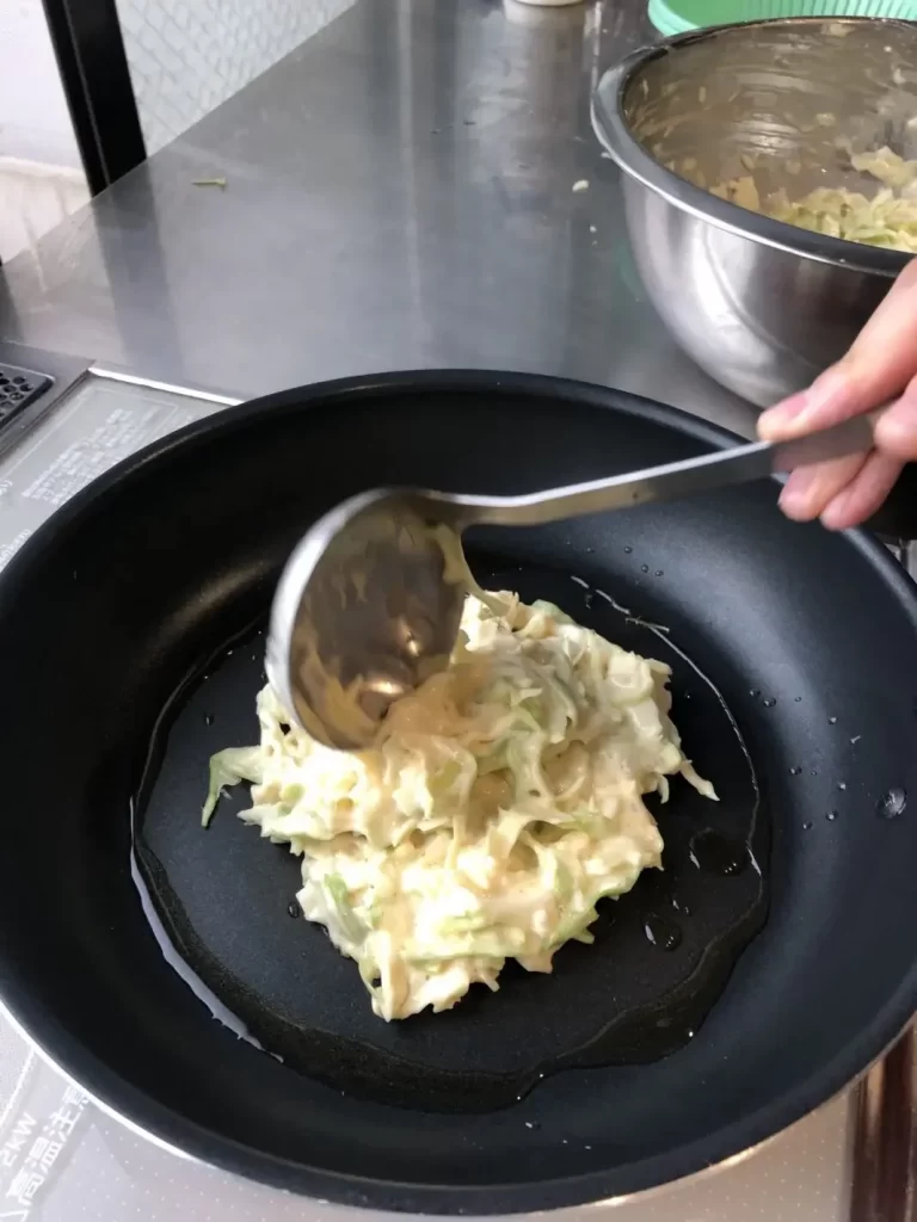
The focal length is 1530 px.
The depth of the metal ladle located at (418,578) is 0.470m.
